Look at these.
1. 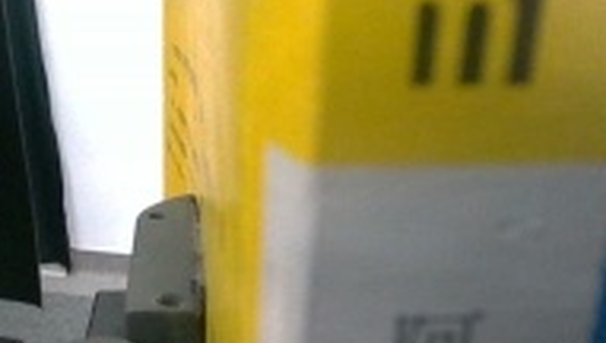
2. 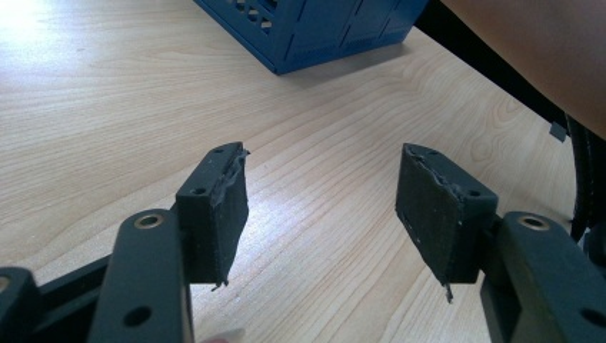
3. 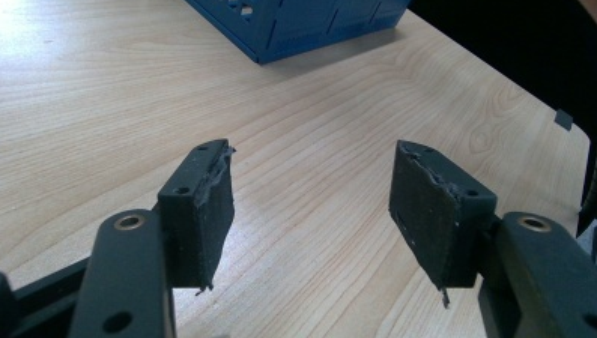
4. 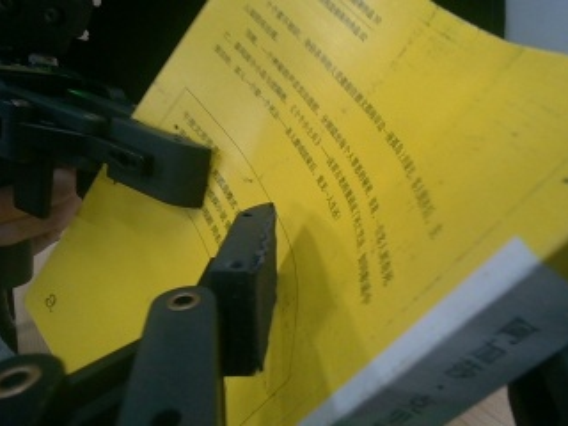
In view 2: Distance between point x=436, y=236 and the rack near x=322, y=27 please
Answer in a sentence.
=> Taking depth into account, point x=436, y=236 and the rack near x=322, y=27 are 0.24 meters apart.
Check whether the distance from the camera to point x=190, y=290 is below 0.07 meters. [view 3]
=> no
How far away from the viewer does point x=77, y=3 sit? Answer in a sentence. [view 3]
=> The range from the camera to point x=77, y=3 is 0.24 meters.
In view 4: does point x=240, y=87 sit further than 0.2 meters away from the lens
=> no
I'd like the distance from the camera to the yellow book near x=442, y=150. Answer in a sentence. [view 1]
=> From where the picture was taken, the yellow book near x=442, y=150 is about 0.04 meters away.
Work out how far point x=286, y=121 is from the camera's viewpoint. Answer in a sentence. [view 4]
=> The depth of point x=286, y=121 is 0.13 meters.
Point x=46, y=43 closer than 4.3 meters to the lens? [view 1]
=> yes
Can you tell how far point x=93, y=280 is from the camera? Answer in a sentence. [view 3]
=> Along the camera's viewing axis, point x=93, y=280 is 0.06 meters out.
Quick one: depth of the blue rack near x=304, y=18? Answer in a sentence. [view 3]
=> The camera is separated from the blue rack near x=304, y=18 by 0.27 meters.
